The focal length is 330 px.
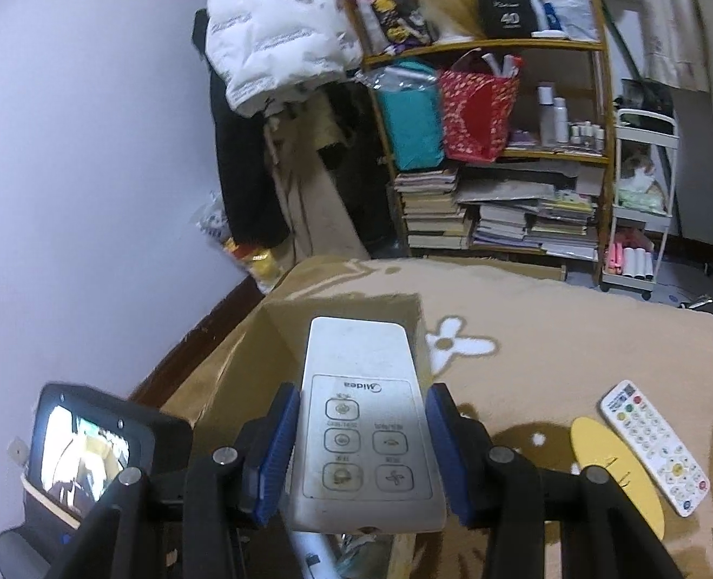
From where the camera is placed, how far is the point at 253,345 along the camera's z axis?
0.271 m

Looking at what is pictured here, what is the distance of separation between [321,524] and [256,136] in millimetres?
1004

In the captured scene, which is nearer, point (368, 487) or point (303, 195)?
point (368, 487)

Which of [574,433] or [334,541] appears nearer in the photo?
[334,541]

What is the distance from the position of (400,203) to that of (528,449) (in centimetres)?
91.9

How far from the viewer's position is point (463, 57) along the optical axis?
0.663 metres

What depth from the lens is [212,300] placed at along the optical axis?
120.9cm

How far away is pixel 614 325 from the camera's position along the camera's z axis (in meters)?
0.294

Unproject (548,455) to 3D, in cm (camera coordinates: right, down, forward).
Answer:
(15.7, 13.4, 21.5)

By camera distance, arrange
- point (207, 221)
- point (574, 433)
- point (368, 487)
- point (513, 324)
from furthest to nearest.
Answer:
point (207, 221), point (513, 324), point (574, 433), point (368, 487)

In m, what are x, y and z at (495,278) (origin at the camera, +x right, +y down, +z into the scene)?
(0.187, -0.017, 0.424)

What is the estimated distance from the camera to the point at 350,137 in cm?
106.0

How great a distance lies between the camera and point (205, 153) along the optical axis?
1.053 metres

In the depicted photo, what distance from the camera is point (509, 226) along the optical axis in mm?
952

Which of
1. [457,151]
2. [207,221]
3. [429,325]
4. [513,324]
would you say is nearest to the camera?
[513,324]

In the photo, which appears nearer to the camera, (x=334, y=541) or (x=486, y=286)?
(x=334, y=541)

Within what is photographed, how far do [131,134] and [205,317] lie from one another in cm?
73.4

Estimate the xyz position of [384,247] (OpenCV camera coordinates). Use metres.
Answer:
(0.105, -0.157, 1.233)

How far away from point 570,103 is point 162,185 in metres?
1.357

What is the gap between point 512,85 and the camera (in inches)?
25.55

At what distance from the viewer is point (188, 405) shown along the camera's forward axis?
387mm

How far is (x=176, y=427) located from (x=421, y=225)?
103.9 cm

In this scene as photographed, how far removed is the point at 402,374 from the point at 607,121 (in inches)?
36.74
